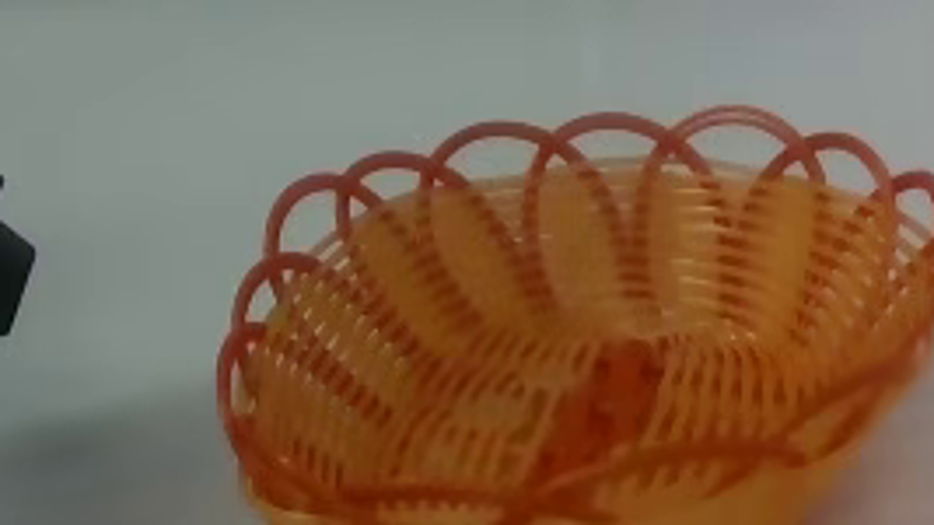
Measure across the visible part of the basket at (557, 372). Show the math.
True size ≈ 13.3 cm
Opposite edges: (221, 399), (930, 359)
Size in pixels = √((930 − 221)² + (399 − 359)²) = 710 px
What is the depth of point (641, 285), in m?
0.499
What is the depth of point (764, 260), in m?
0.484
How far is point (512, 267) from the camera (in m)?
0.497
